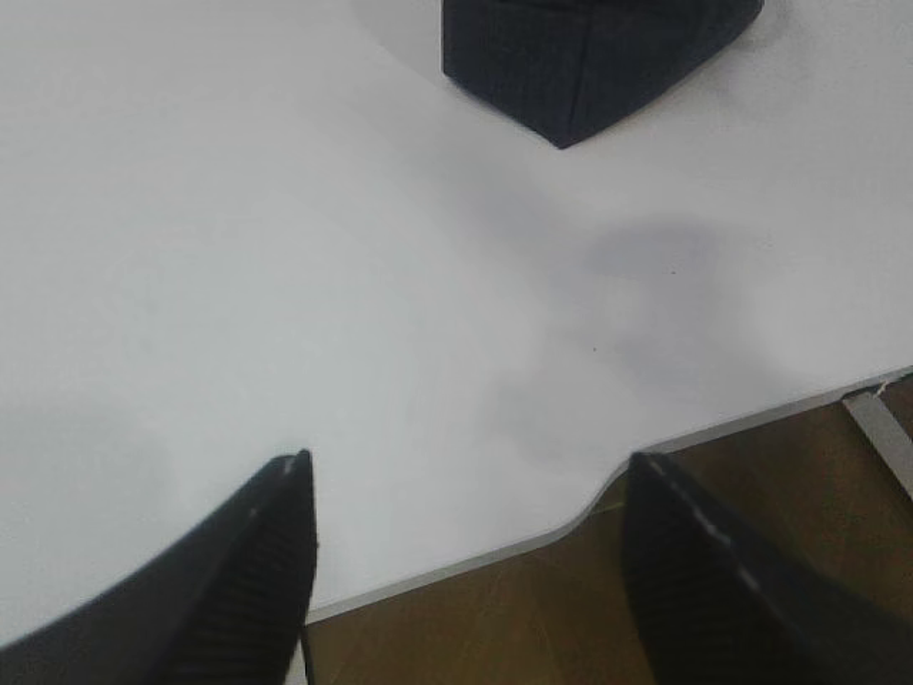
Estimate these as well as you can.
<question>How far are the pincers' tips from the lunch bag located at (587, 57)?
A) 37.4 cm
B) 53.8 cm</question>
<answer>A)</answer>
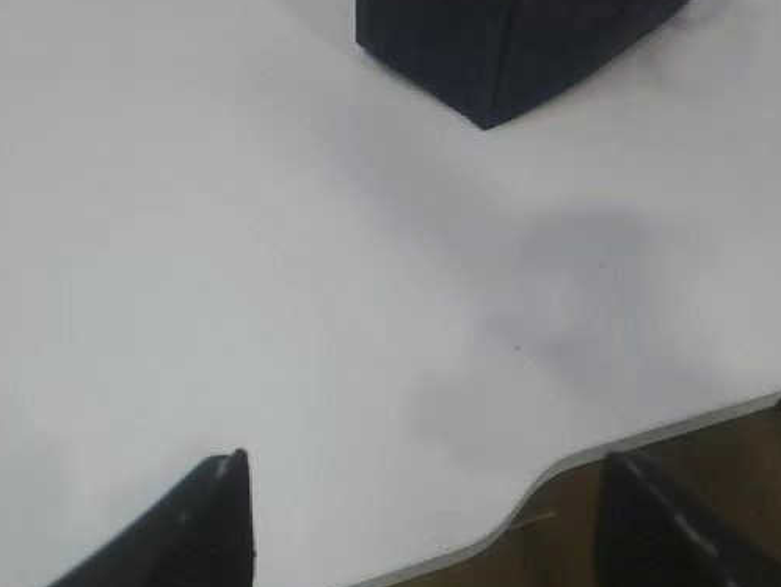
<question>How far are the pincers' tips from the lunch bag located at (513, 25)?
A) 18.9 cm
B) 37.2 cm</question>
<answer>B)</answer>
